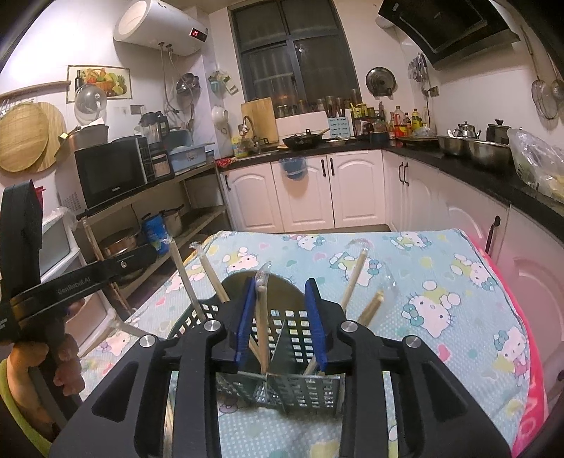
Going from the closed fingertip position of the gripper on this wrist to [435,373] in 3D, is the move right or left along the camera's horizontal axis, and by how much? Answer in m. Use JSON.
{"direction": "right", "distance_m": 0.051}

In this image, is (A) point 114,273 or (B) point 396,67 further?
(B) point 396,67

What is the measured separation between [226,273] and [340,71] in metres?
2.114

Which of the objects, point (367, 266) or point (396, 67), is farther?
point (396, 67)

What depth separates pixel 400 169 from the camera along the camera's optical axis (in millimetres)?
1027

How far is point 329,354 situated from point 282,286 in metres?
0.133

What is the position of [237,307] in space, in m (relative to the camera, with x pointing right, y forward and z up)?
(-0.020, 0.094, -0.035)

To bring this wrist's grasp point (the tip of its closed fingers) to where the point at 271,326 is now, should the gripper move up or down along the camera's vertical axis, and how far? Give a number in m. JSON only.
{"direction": "down", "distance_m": 0.068}

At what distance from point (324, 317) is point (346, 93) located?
218.8 centimetres

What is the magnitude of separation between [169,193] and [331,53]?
201.3 centimetres

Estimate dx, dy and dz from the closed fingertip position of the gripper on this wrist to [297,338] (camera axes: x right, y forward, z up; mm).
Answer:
(19, 93, -82)

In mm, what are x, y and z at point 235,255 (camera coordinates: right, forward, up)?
(-120, 577, -63)

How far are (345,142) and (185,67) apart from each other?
1664 millimetres

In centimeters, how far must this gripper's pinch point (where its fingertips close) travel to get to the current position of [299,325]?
10.5

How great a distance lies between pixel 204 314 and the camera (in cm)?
24.3

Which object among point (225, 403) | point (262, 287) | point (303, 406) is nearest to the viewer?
point (262, 287)

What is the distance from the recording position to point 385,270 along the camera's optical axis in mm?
394

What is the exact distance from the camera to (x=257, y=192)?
5.420 feet

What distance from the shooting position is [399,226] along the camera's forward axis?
48.14 inches

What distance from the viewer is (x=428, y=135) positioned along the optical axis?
1202mm

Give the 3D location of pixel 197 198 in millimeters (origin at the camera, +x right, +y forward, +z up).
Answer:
(-707, 1758, 286)

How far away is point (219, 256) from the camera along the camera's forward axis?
0.582 metres

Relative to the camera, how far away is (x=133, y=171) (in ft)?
2.815

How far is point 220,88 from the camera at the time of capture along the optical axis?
1744mm

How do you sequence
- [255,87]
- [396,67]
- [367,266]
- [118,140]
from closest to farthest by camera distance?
[367,266] < [118,140] < [396,67] < [255,87]

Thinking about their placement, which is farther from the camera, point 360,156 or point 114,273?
point 360,156

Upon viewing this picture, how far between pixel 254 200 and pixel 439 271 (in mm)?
1476
